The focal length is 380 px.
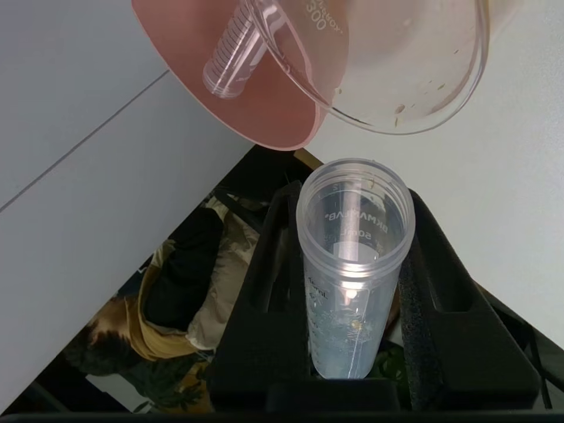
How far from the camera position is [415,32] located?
0.217m

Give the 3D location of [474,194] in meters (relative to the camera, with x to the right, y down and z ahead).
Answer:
(0.153, -0.013, 0.286)

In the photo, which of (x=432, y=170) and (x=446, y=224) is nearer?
(x=432, y=170)

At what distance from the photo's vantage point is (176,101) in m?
0.491

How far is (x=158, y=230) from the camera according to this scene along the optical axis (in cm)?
69.2

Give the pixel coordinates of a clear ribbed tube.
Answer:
(230, 56)

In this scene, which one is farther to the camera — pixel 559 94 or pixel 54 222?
pixel 54 222

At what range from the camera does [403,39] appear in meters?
0.226

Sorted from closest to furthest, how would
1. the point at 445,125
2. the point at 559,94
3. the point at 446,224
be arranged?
the point at 559,94 < the point at 445,125 < the point at 446,224

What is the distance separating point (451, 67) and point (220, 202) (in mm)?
902

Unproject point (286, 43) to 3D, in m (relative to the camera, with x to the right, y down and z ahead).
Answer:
(0.002, -0.061, 0.137)

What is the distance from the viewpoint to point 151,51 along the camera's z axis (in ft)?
1.295

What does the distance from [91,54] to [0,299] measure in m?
0.294

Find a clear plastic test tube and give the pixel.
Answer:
(353, 264)

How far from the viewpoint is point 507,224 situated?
0.941ft

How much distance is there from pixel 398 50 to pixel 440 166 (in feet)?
0.330

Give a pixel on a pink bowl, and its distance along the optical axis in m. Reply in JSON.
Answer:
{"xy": [190, 35], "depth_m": 0.278}

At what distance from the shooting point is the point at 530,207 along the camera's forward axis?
0.256 meters

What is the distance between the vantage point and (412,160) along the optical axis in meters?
0.307

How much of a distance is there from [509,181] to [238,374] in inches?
9.99
